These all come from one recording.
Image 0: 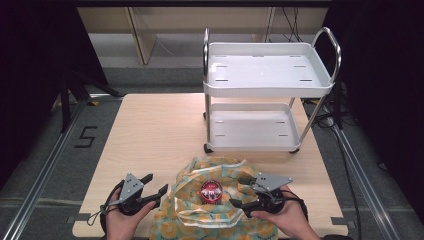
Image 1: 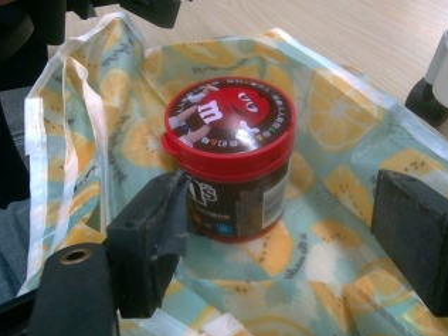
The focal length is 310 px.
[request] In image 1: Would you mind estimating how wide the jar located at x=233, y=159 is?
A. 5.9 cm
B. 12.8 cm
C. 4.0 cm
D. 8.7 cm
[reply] A.
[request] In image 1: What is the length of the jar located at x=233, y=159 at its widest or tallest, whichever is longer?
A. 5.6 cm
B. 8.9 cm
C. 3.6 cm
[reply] B.
